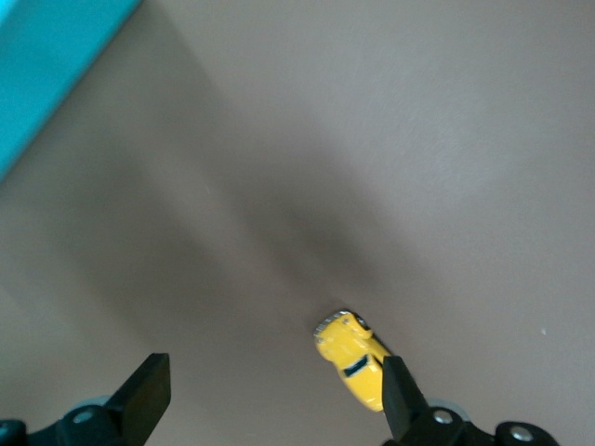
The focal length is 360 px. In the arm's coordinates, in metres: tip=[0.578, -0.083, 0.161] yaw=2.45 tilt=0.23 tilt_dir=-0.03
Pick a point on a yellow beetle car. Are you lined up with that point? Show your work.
Yellow beetle car: at (346, 341)
Going straight down, the gripper lands at: (322, 253)
Error right in the image ~ 0.024 m
Error up in the image ~ -0.073 m
Image right, in the arm's axes = (cos(yaw), sin(yaw)) = (cos(2.45), sin(2.45)) = (-0.770, 0.638)
Image up, in the arm's axes = (-sin(yaw), cos(yaw)) = (-0.638, -0.770)
Move = error right * image right + error up * image up = 0.024 * (-0.770, 0.638) + (-0.073) * (-0.638, -0.770) = (0.028, 0.072) m
Goal = tip + move = (0.578, -0.083) + (0.028, 0.072) = (0.606, -0.011) m
Length of the move = sqrt(0.028**2 + 0.072**2) = 0.077 m
Lined up (within 0.02 m)? 0.077 >= 0.02, so no
